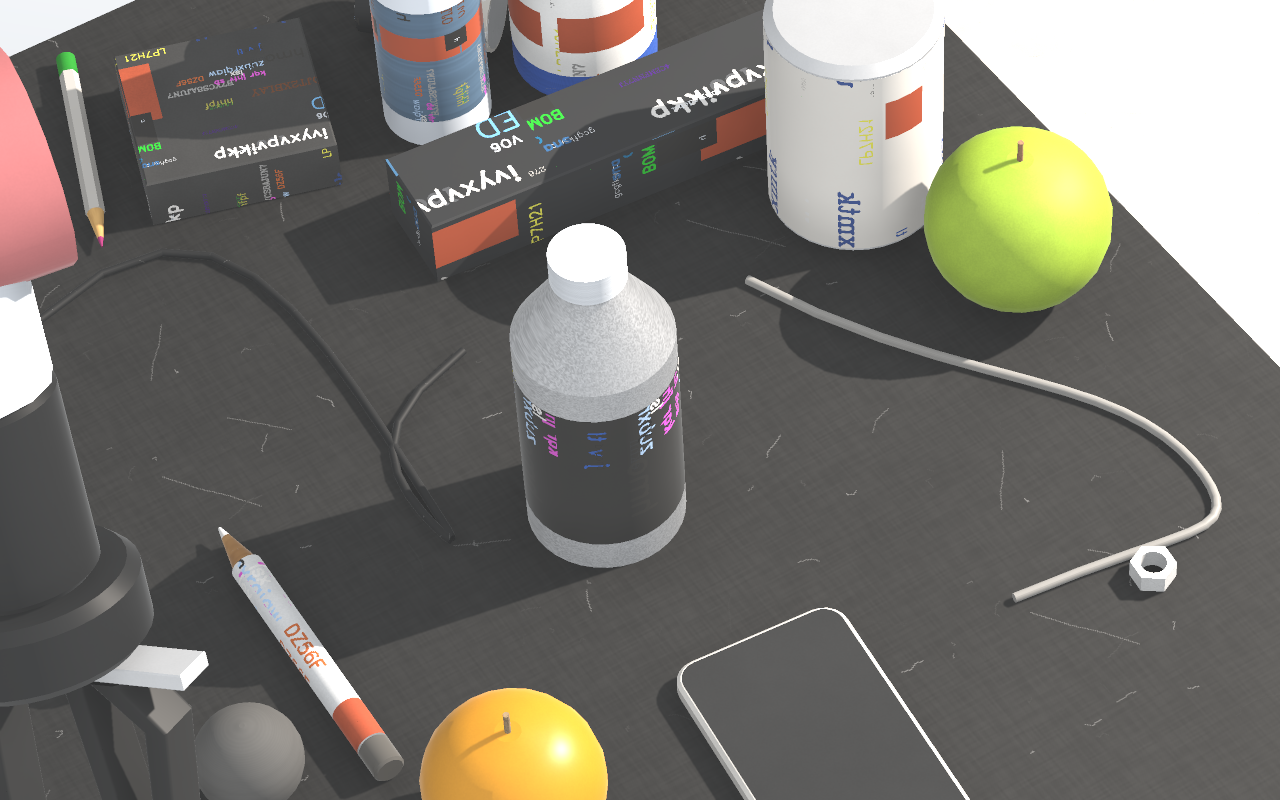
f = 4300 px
1. In this picture, how far from the camera is the marker near (313, 661)? Use m.
1.67 m.
2. Roughly how far is the surface at (257, 285) from the box near (227, 121) in the actual scene? Use m.
0.08 m.
3. From where the camera is, is the surface at (634, 771) the more distant one compared to the surface at (953, 25)?
No.
4. In this image, which is closer: the surface at (1122, 184) or the box near (227, 121)?
The box near (227, 121).
5. How much distance separates the camera from the surface at (427, 191)? Use m.
1.80 m.
6. Distance of the surface at (670, 51) from the lens? Use m.
1.85 m.
7. Depth estimate for the surface at (1013, 148), please. Use m.
1.75 m.
8. How far does the camera sit from the surface at (257, 285)? Use m.
1.81 m.
